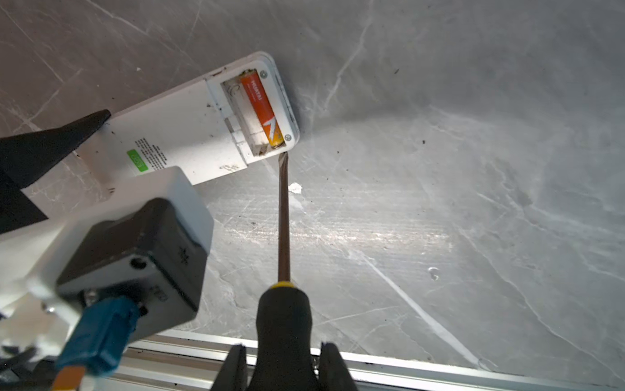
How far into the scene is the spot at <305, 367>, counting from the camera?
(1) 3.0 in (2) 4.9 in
(1)
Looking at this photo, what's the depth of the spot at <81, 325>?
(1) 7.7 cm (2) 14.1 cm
(1)
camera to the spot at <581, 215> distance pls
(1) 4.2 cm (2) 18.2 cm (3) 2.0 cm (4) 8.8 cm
(2)
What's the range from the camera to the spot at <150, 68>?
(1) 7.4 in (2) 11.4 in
(1)
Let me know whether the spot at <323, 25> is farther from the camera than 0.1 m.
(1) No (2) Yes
(2)
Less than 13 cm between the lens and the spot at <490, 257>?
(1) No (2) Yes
(1)
